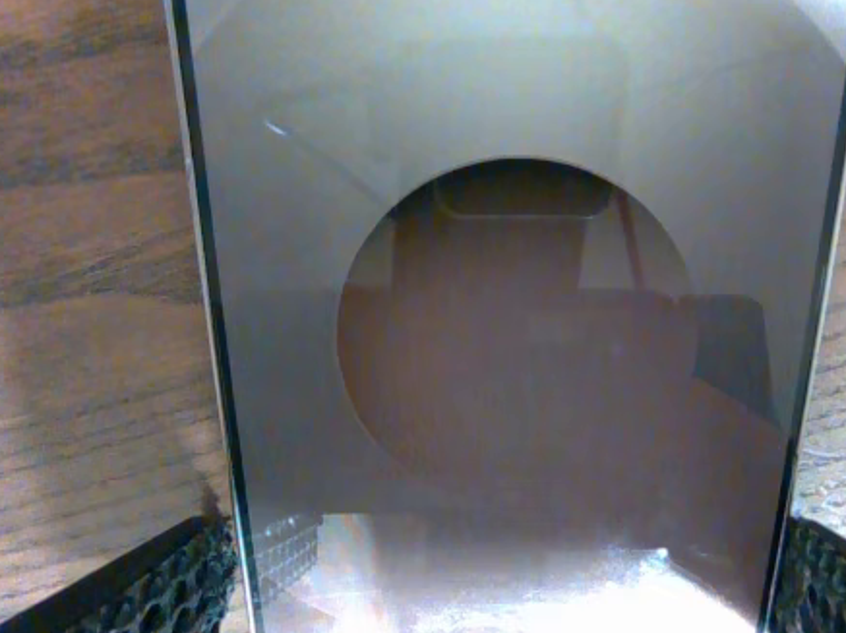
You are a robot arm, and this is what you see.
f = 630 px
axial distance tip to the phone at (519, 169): 1.1 centimeters
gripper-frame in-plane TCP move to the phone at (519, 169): 0.3 centimeters right and 5.6 centimeters up
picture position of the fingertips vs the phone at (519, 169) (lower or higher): lower
